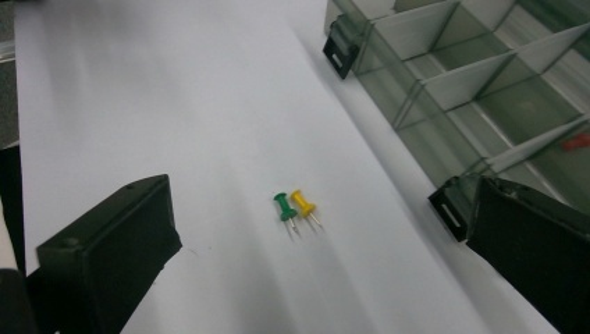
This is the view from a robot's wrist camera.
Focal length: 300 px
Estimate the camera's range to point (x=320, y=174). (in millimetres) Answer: 169
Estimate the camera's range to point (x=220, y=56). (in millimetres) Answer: 207
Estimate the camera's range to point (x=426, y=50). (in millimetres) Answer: 214
